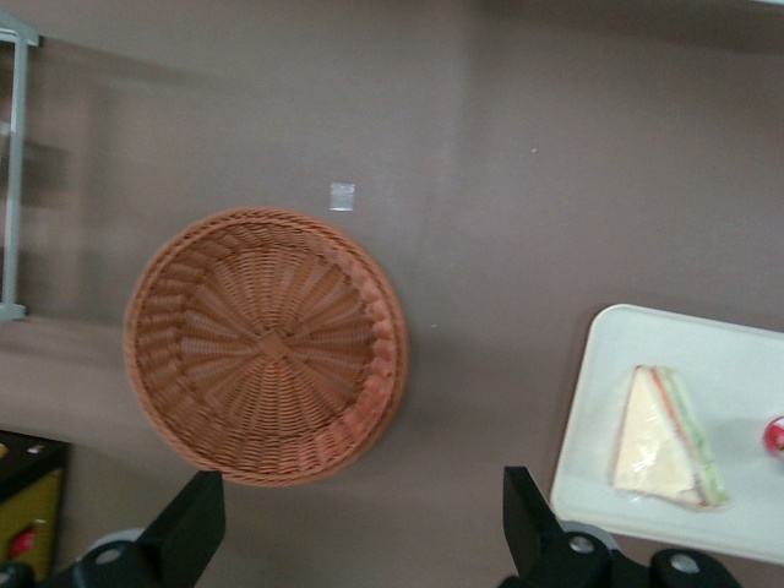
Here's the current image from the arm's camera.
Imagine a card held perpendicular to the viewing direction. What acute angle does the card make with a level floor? 5 degrees
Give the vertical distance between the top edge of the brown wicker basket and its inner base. 0.047 metres
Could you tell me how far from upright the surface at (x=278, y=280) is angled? 88 degrees
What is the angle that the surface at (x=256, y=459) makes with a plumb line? 32 degrees
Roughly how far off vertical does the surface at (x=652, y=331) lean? 88 degrees
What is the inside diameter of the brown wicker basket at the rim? 0.276 metres
